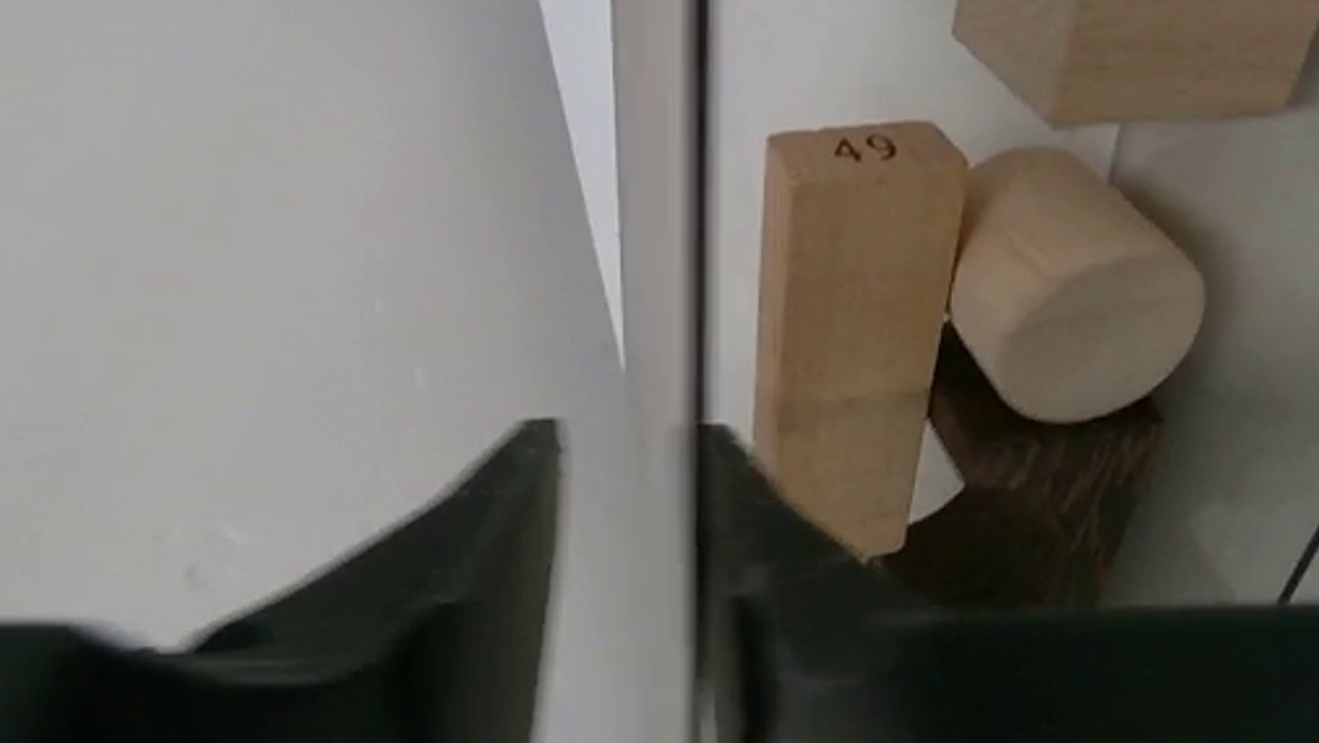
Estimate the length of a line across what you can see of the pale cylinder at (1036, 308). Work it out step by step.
Actual size ≈ 3.0 cm
Opposite edges: (981, 368), (1133, 204)
Size in pixels = sqrt((1133 - 981)^2 + (368 - 204)^2) = 224 px
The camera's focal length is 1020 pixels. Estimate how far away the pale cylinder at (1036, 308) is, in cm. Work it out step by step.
Distance = focal length * actual size / size in pixels = 1020 * 3.0 / 224 = 13.7 cm
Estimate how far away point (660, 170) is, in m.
0.348
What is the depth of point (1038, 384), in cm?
13.5
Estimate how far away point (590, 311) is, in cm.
53.9
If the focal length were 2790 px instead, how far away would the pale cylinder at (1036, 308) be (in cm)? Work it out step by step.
Distance = focal length * actual size / size in pixels = 2790 * 3.0 / 224 = 37.4 cm
